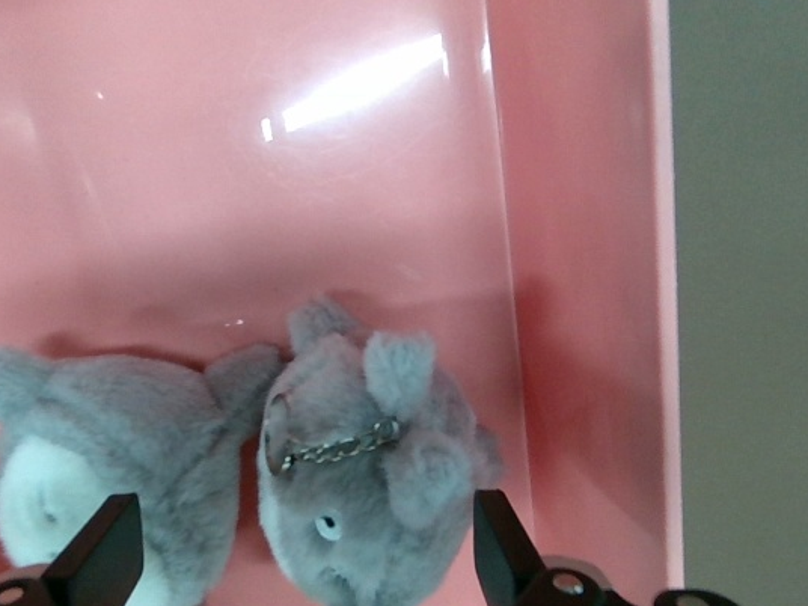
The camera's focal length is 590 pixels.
Operator: In a per-half count of items, which half's total, right or left, does the pink bin seen at (146, 137) not add to?
A. left B. right
Robot: B
Operator: Suppose a fan blew on the pink bin seen at (146, 137) from the side that faces the centre of the picture. Which way would it get pushed, left or right?
A. left B. right
Robot: A
